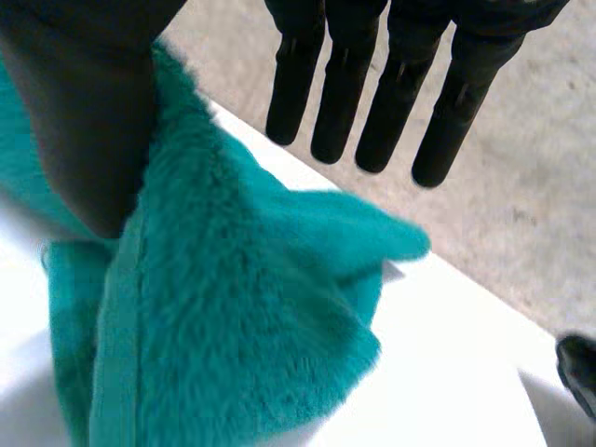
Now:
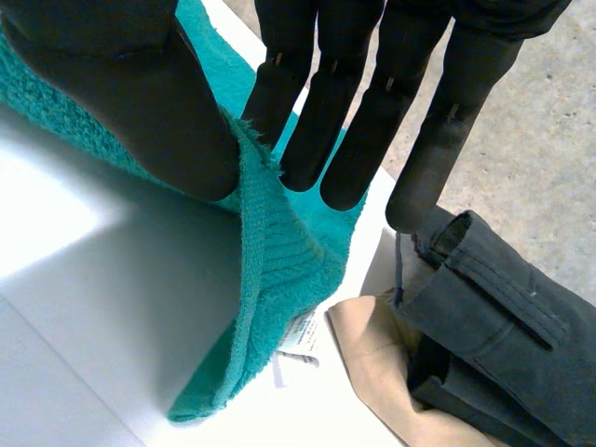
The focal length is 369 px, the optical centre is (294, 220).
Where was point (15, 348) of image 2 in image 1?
out of view
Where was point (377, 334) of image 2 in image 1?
out of view
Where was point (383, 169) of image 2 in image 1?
[458, 271]
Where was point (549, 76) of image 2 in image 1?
out of view
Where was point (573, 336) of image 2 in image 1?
out of view
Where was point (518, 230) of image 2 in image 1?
out of view
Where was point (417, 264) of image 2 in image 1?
out of view
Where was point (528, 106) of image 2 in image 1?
out of view
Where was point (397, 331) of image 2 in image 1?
out of view
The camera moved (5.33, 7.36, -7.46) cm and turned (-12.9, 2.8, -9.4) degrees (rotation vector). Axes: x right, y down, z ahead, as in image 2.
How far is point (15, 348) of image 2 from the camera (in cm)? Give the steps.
Same point in image 1: out of view, so can't triangulate
Estimated depth ≈ 11.6 cm
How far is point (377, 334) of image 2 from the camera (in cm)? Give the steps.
Same point in image 1: out of view, so can't triangulate
Estimated depth ≈ 21.2 cm
